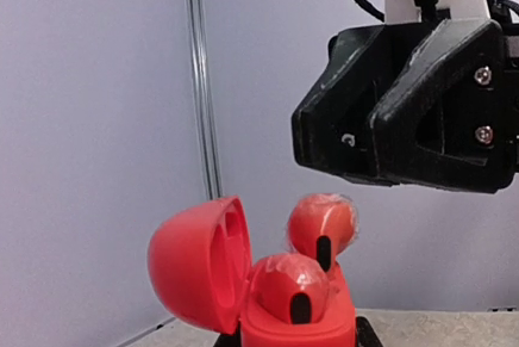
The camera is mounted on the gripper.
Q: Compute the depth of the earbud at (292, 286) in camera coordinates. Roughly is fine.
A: about 6 centimetres
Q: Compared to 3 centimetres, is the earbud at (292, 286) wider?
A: nope
